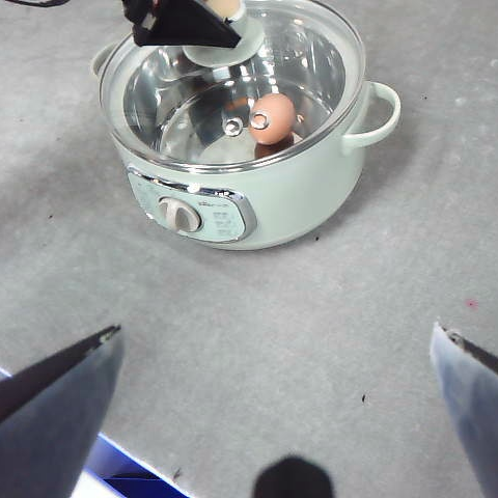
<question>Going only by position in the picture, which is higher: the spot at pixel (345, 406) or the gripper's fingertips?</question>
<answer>The gripper's fingertips</answer>
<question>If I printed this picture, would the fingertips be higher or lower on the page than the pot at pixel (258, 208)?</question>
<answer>Lower</answer>
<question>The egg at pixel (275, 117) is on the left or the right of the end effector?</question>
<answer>left</answer>
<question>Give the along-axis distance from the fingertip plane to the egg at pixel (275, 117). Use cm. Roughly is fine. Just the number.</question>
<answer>33</answer>
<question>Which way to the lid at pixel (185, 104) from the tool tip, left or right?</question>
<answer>left</answer>
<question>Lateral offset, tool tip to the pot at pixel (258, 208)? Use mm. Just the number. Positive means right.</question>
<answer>-24</answer>
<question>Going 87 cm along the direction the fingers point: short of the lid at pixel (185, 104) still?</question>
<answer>No</answer>
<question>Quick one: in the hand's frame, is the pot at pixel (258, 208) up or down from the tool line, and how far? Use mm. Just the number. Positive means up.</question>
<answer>-40</answer>
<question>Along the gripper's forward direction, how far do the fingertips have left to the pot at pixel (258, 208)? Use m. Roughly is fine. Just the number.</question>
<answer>0.27</answer>
